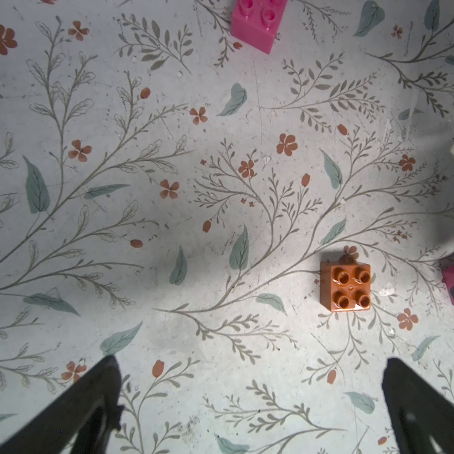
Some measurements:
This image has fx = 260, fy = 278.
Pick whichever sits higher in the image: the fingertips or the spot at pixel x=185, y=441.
The fingertips
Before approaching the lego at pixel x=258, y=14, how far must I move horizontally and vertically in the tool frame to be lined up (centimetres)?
Left by 0.1 cm; up by 13.1 cm
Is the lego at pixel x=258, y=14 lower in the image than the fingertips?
No
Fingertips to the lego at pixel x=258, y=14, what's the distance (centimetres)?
Roughly 20.2 cm
